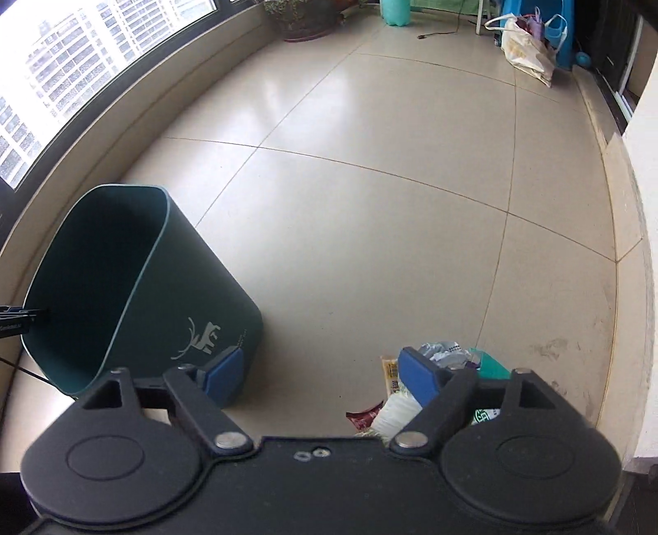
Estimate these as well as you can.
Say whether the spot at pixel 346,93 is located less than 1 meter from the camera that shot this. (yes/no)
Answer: yes
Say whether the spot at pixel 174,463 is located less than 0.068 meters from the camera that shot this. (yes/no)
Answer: yes
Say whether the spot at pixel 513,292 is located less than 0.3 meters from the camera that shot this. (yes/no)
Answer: no
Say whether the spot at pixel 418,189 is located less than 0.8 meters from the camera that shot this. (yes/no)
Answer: yes
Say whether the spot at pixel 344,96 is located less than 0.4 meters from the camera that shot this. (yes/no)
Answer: no
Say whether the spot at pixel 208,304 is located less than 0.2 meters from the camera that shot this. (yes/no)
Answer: no
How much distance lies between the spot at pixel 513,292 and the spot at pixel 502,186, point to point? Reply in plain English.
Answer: As the crow flies, the spot at pixel 513,292 to the spot at pixel 502,186 is 0.240 meters.
